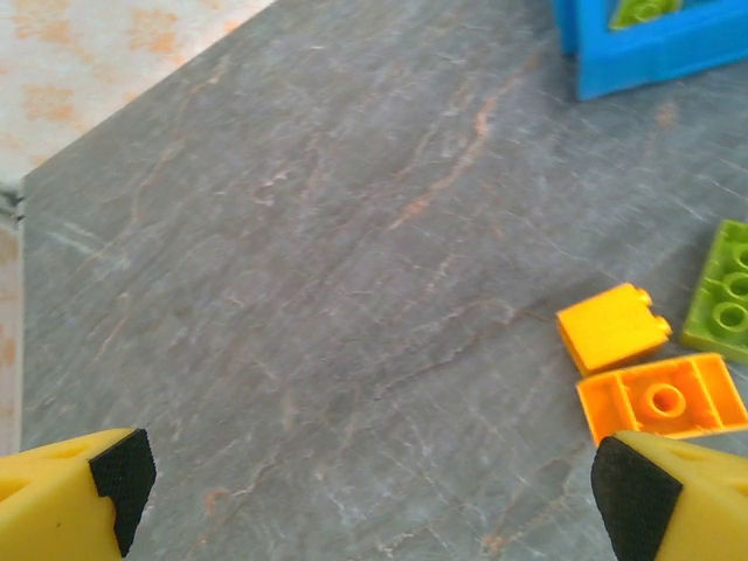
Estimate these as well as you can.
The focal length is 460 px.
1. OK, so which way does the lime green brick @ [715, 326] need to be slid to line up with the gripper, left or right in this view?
left
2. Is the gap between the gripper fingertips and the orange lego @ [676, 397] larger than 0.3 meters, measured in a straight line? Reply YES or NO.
NO
